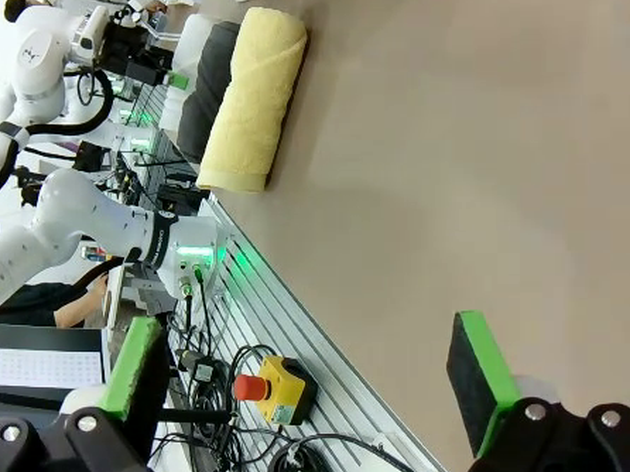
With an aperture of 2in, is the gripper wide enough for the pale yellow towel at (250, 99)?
No.
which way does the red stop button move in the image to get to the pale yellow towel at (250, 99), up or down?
Up.
